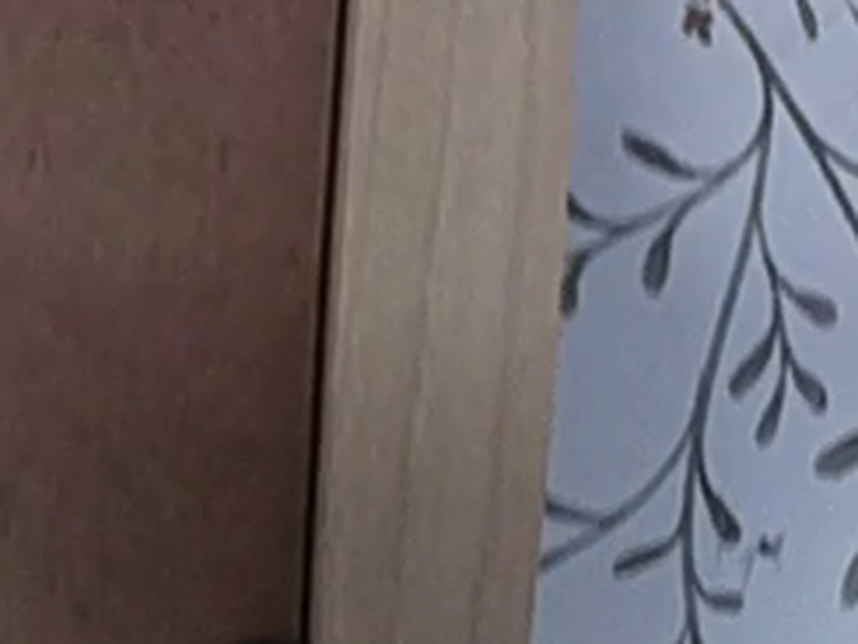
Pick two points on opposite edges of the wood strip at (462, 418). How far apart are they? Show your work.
Actual size ≈ 1.8 cm
Edges: (324, 410), (548, 424)
Size in pixels = √((548 - 324)² + (424 - 410)²) = 224 px
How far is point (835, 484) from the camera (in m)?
0.130
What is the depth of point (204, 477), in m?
0.095
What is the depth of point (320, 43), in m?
0.093
